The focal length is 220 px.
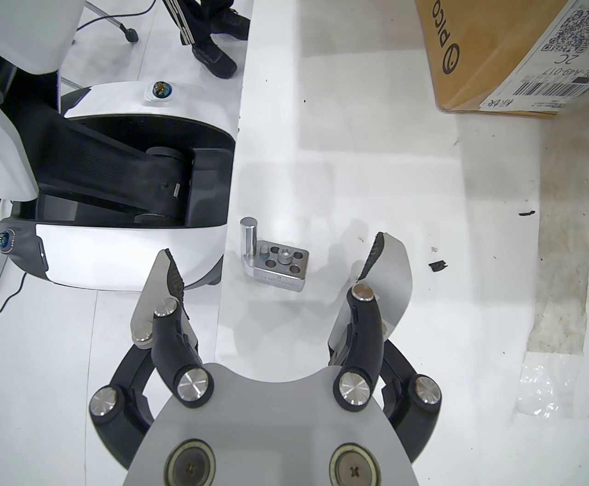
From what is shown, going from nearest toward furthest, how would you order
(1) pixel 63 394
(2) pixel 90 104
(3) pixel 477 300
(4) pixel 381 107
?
1. (3) pixel 477 300
2. (4) pixel 381 107
3. (2) pixel 90 104
4. (1) pixel 63 394

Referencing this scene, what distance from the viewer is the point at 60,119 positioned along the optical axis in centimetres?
42.6

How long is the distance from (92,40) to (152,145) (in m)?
1.020

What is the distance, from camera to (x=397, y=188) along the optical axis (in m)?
0.149

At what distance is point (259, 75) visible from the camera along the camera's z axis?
6.69 inches

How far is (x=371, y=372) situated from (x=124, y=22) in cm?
170.4

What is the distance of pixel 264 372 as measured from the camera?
0.139 metres

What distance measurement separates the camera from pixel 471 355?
13.1cm

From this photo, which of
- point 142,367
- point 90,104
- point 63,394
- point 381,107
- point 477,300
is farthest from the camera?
point 63,394

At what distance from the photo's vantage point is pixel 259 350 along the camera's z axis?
141mm

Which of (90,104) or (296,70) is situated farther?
(90,104)

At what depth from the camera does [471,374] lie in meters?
0.129

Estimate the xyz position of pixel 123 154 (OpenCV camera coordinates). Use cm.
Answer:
(-38.8, -19.7, 53.0)

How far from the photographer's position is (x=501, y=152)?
14.6 centimetres

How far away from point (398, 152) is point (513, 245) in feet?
0.334

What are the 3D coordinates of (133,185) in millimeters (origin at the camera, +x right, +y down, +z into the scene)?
(-369, -124, 541)

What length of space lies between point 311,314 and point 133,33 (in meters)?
1.506

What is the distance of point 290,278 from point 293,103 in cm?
12.9

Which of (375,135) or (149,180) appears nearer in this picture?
(375,135)

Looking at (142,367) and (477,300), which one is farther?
(477,300)

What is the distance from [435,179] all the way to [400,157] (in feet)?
0.094

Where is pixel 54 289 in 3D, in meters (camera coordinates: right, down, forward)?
(-0.820, 0.194, 0.760)

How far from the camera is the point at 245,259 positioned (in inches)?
5.24
